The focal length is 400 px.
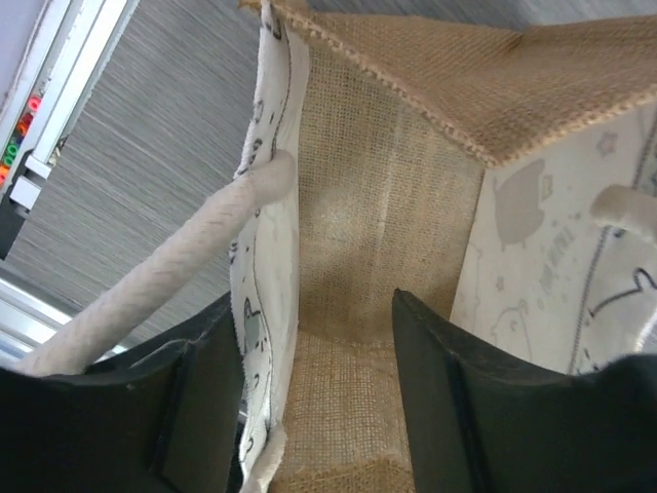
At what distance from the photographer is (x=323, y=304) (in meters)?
0.290

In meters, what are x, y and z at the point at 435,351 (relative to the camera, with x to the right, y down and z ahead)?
(0.024, 0.023, 0.090)

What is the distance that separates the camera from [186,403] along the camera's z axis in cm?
7.8

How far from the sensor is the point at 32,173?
0.275m

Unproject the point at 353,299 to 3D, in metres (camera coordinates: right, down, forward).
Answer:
(0.018, 0.037, 0.291)

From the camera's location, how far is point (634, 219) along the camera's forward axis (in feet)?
0.349

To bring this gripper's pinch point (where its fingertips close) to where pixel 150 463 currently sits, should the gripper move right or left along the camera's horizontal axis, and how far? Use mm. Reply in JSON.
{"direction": "left", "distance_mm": 28}

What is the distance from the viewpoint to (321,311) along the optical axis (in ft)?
0.958

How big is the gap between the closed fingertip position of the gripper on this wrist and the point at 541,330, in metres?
0.094

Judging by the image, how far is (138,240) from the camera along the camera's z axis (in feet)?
0.909

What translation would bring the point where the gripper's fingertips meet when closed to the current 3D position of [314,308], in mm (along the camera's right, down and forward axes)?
(-8, 26, 142)

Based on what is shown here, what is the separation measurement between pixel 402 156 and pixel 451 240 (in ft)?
0.223

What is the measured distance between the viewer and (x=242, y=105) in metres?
0.236

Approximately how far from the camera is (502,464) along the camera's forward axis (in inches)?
2.47

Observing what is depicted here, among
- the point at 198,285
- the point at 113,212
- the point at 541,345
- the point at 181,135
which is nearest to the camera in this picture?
the point at 541,345

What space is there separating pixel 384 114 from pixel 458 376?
188 mm

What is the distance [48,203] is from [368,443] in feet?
0.825

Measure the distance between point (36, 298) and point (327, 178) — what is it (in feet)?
0.785

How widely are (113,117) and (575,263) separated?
253 mm

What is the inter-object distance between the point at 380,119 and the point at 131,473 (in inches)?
8.42

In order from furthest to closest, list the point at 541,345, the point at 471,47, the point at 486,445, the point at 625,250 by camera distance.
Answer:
the point at 471,47 > the point at 541,345 > the point at 625,250 > the point at 486,445

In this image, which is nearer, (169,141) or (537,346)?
(537,346)

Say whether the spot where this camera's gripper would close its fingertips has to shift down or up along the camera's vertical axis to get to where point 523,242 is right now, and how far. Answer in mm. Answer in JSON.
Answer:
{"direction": "up", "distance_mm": 20}

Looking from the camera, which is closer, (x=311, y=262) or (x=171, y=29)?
(x=171, y=29)

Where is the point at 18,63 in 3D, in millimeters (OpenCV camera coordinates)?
(-199, -119, 257)

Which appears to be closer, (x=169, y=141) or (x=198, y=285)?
(x=169, y=141)

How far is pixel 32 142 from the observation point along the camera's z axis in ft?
0.896
